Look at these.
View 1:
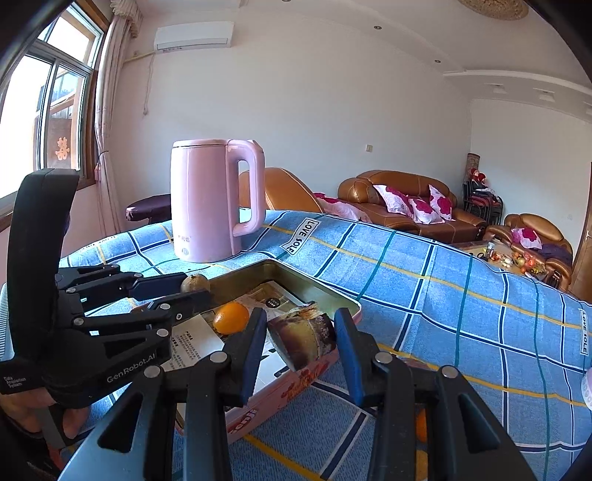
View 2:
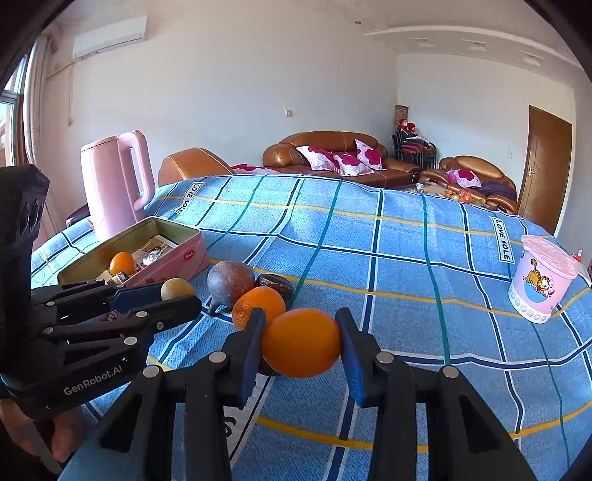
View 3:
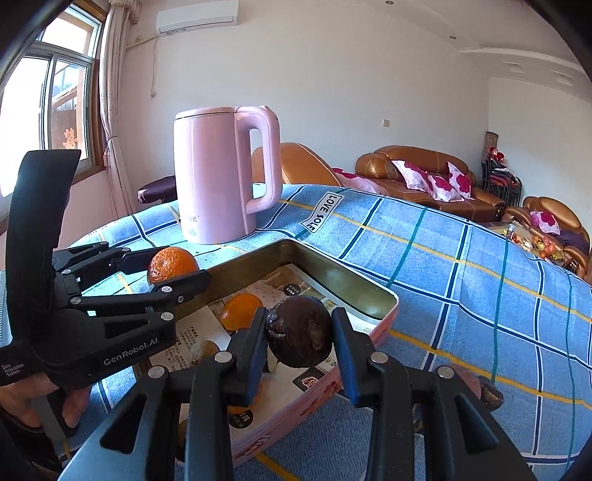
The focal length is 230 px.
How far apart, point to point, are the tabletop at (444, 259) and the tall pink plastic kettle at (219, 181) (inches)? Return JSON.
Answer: {"estimate_in": 13.5}
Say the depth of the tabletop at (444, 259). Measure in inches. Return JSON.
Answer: {"estimate_in": 10.7}
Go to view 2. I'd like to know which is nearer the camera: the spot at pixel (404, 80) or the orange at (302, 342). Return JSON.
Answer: {"estimate": "orange at (302, 342)"}
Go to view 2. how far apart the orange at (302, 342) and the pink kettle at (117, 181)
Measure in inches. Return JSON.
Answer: {"estimate_in": 18.6}
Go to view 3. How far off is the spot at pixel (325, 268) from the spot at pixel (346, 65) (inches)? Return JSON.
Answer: {"estimate_in": 100.6}
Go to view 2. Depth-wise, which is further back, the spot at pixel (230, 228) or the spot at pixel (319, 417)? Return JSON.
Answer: {"estimate": "spot at pixel (230, 228)"}
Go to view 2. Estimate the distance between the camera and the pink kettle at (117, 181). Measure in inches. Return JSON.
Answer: {"estimate_in": 13.0}
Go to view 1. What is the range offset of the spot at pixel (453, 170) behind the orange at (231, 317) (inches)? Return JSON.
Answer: {"estimate_in": 109.6}
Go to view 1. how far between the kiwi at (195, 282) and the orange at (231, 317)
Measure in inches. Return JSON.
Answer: {"estimate_in": 2.6}
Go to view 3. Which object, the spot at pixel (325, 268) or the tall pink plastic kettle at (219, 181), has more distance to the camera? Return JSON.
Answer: {"estimate": "tall pink plastic kettle at (219, 181)"}
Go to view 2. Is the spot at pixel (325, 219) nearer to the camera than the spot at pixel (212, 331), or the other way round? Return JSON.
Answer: {"estimate": "spot at pixel (212, 331)"}
